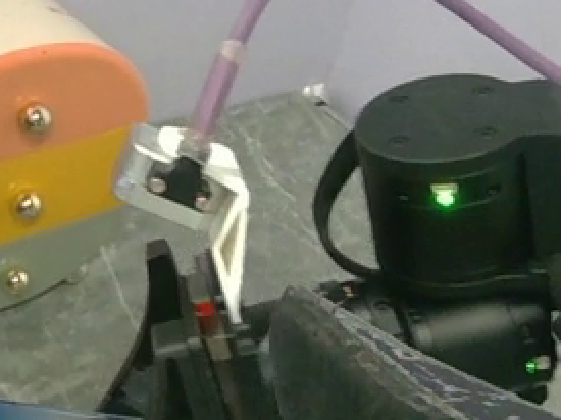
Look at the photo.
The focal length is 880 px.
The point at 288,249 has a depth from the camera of 0.868 meters.
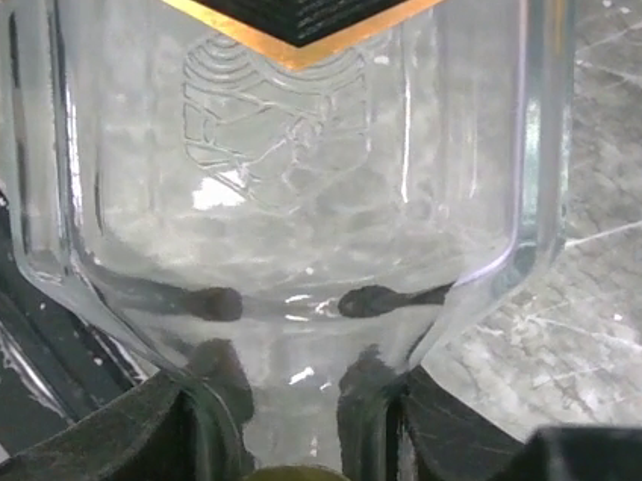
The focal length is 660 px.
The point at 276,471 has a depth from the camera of 0.086 meters.
